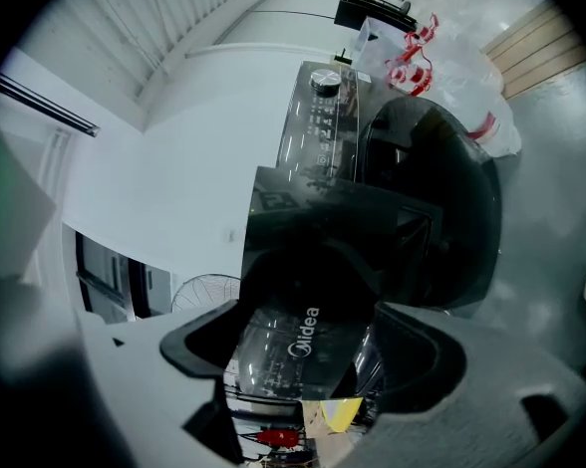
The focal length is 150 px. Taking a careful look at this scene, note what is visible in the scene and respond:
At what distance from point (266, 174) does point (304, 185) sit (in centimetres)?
2.2

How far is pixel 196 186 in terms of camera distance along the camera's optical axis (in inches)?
40.19

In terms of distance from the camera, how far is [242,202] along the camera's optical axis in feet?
3.411

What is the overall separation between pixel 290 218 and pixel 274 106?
1401 mm

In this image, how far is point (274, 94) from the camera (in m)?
0.998

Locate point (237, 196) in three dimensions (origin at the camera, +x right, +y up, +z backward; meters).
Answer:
(-0.400, 0.267, -1.036)

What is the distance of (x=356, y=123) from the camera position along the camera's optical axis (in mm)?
233

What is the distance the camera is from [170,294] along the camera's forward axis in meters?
1.468

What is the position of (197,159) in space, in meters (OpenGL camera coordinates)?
(-0.758, 0.579, -1.010)

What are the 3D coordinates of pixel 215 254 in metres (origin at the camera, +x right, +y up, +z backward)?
(-0.574, -0.152, -1.051)

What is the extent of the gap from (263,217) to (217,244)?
43.78 inches

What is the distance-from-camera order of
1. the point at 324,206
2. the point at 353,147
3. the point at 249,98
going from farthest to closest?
the point at 249,98, the point at 353,147, the point at 324,206

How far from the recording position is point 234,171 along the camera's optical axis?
102.5 centimetres

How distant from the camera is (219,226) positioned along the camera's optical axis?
104.3cm

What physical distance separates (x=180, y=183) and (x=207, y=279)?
0.819 m

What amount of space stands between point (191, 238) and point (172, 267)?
0.314 metres

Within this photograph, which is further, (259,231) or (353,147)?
(353,147)

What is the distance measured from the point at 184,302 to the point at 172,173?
990mm

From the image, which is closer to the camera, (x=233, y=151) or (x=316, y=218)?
(x=316, y=218)

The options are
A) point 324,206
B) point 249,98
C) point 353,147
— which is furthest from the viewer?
point 249,98

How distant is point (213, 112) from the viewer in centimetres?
99.3

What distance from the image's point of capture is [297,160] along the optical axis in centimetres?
23.8

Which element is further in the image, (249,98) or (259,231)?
(249,98)
